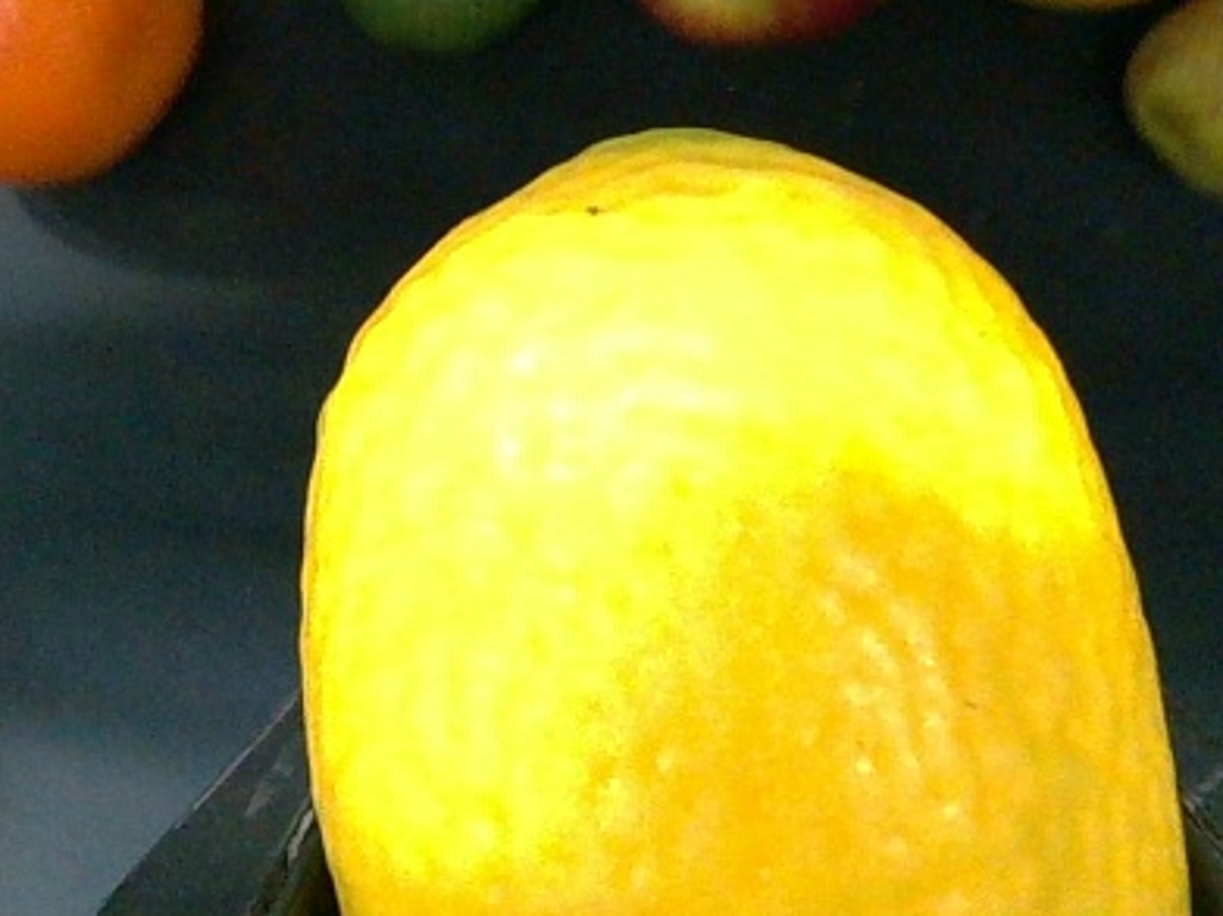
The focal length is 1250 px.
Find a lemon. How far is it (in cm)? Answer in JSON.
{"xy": [739, 651], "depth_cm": 6.3}
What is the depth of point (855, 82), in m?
0.310
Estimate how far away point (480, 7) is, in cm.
29.9
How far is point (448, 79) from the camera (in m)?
0.324
